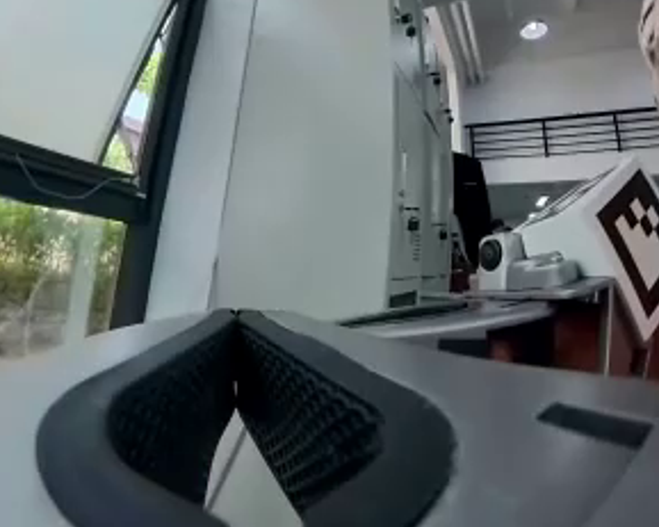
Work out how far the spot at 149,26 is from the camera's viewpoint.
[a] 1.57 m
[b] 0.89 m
b
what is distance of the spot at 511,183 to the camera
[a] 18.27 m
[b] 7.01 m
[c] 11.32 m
b
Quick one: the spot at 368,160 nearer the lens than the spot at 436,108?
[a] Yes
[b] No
a
